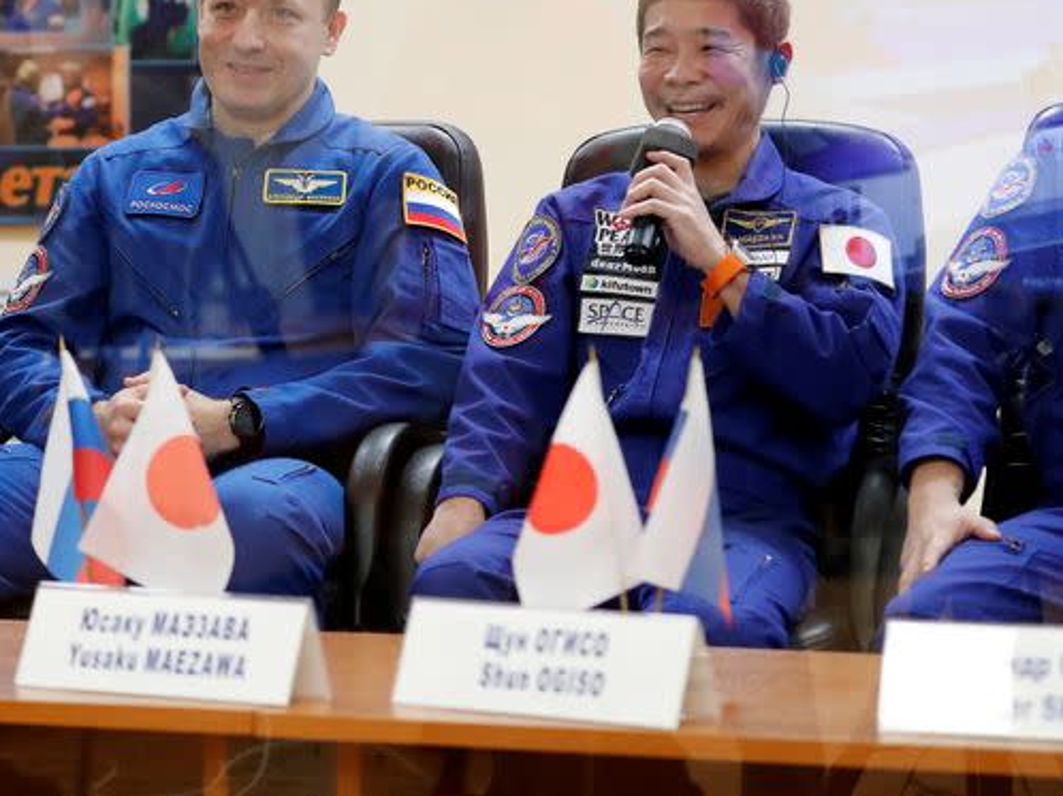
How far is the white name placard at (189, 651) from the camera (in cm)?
514.1
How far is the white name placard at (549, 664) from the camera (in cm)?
503.2
